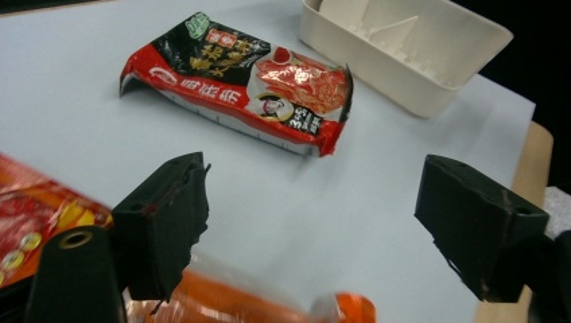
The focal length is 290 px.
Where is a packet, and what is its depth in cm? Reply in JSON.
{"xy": [248, 84], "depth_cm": 27.2}
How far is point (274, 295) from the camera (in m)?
0.178
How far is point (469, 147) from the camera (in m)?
0.336
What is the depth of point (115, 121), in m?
0.241
